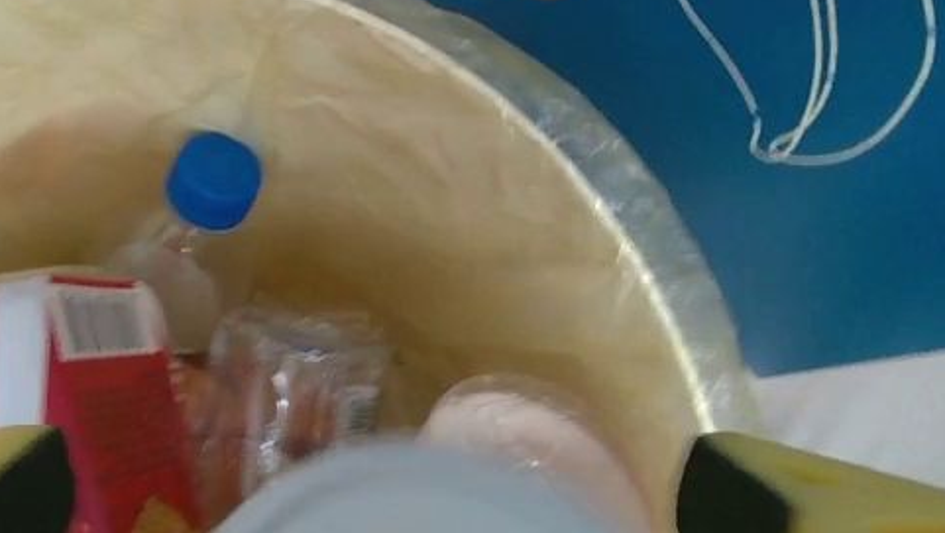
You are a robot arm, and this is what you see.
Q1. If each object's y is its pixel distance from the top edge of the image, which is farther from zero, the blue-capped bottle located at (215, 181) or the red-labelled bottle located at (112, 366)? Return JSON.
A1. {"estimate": "the red-labelled bottle"}

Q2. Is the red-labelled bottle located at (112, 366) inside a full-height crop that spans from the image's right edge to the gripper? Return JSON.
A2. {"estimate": "no"}

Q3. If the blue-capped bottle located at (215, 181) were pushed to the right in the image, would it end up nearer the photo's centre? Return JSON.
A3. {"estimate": "yes"}

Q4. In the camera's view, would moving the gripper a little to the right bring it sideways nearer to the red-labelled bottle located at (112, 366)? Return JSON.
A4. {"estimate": "no"}

